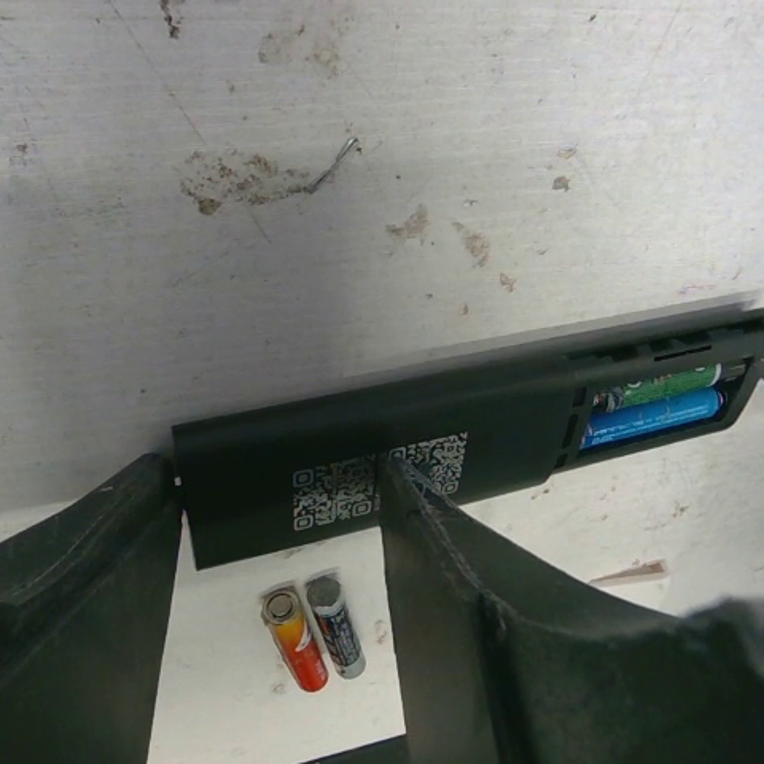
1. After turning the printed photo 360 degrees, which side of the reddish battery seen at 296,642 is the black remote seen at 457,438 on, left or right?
Right
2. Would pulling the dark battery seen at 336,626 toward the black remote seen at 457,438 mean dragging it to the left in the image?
No
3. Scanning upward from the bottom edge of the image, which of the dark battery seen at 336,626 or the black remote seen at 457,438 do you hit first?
The dark battery
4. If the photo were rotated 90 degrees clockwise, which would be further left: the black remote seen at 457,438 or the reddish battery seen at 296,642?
The reddish battery
